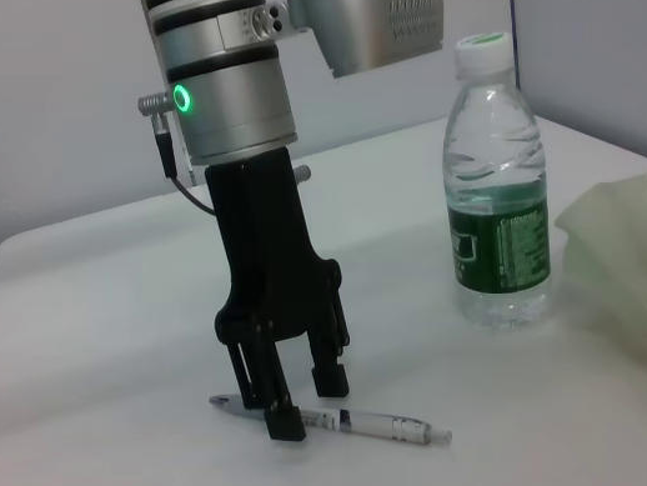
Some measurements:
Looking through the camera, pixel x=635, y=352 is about 443 millimeters away.
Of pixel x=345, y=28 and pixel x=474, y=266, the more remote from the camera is pixel x=474, y=266.
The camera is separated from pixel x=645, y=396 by 408 millimeters.
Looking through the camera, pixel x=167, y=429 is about 455 millimeters away.
